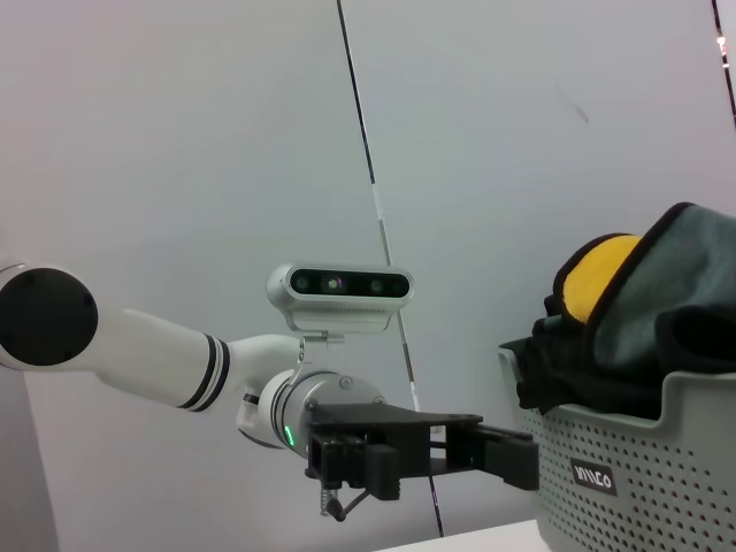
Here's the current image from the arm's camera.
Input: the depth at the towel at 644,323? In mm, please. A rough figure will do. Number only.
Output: 470
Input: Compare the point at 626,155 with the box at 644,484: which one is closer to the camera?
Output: box at 644,484
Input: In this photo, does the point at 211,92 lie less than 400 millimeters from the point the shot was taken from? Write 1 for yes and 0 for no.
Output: 0
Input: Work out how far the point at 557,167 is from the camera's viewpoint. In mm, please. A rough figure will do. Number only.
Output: 740
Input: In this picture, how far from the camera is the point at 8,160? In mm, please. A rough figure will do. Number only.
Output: 733
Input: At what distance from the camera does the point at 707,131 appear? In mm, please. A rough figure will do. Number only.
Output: 739
